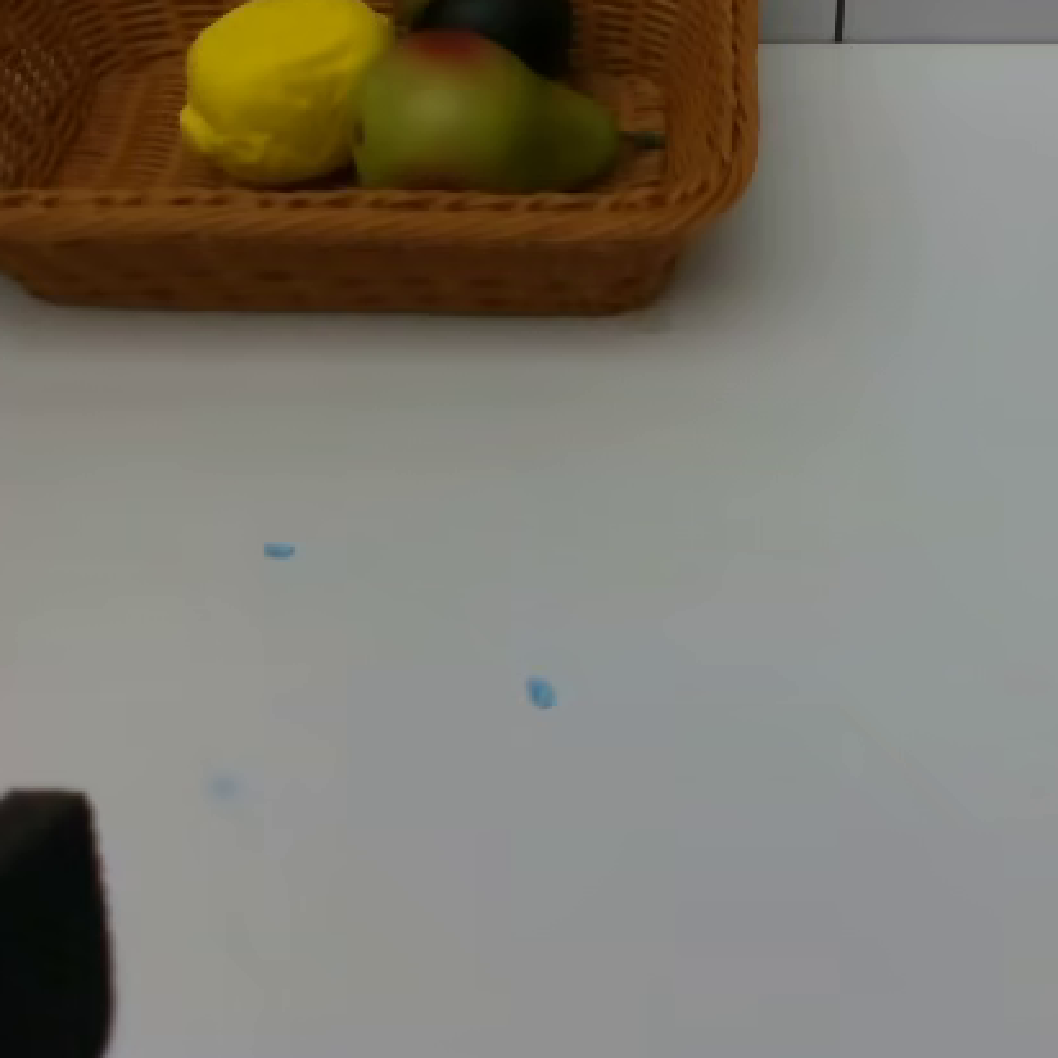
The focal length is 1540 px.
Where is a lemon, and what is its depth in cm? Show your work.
Pixel: (273, 75)
Endpoints: (191, 51), (351, 108)
Size in pixels = √((351 - 191)² + (108 - 51)²) = 170 px
Real size ≈ 5.7 cm
Depth = focal length · real size / size in pixels = 1540 · 5.7 / 170 = 51.6 cm
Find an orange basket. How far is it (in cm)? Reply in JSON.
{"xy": [26, 145], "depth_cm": 58.7}
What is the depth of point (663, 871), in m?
0.401
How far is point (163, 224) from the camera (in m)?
0.490
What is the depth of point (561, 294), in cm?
53.8
